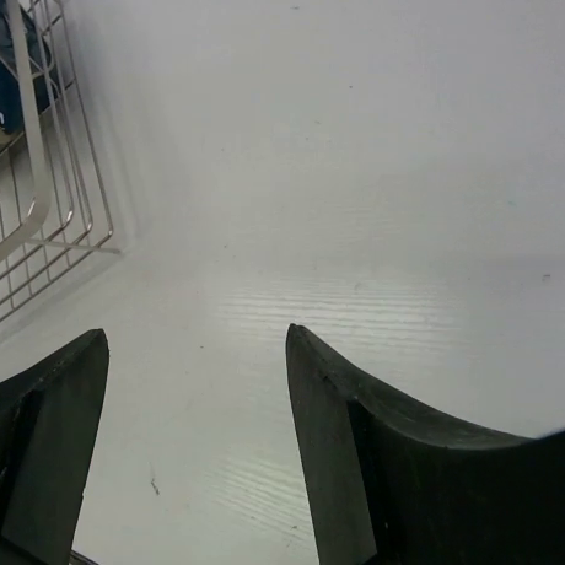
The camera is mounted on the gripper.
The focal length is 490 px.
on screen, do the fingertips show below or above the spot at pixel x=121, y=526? above
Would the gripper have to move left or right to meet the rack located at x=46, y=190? left
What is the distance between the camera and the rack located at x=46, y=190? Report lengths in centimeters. approximately 34.8 centimeters
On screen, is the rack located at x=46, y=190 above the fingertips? yes
